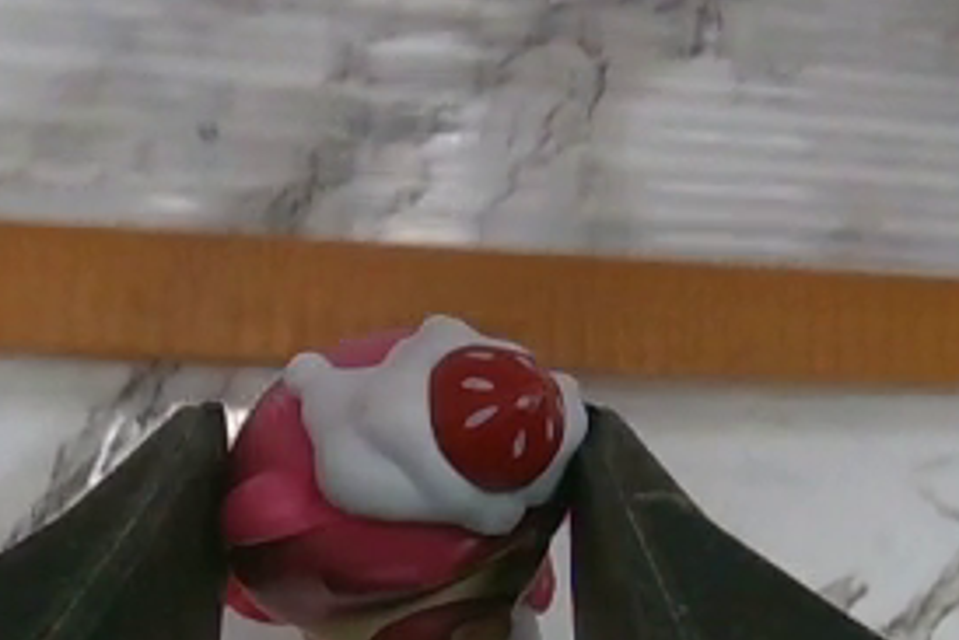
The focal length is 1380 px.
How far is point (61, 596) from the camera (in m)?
0.09
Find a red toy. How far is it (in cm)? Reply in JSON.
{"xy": [393, 515], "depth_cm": 12.3}
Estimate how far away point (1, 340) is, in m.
0.20
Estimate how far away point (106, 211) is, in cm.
23.2
